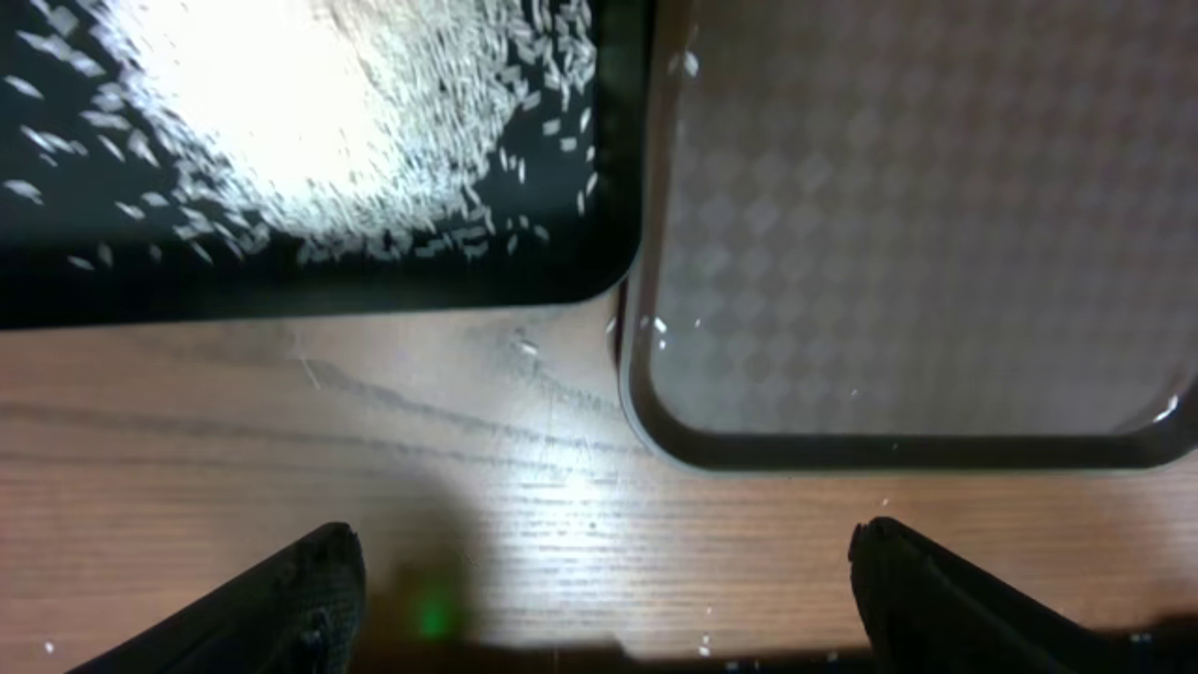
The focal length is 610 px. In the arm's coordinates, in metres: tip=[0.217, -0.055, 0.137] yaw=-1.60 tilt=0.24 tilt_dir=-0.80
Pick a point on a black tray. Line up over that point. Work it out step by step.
Black tray: at (558, 270)
Going straight down, the gripper lands at: (538, 318)
Error right in the picture ≈ 0.007 m
Error up in the picture ≈ 0.020 m
Picture right, in the arm's axes = (cos(yaw), sin(yaw)) = (cos(-1.60), sin(-1.60)) = (-0.029, -1.000)
Picture up, in the arm's axes = (-sin(yaw), cos(yaw)) = (1.000, -0.029)
Move = error right × picture right + error up × picture up = 0.007 × (-0.029, -1.000) + 0.020 × (1.000, -0.029) = (0.020, -0.008) m
New position = tip + move = (0.217, -0.055) + (0.020, -0.008) = (0.237, -0.063) m
Distance to move = √(0.020² + (-0.008)²) = 0.022 m
Already lined up (within 0.02 m)? 0.022 ≥ 0.02, so no
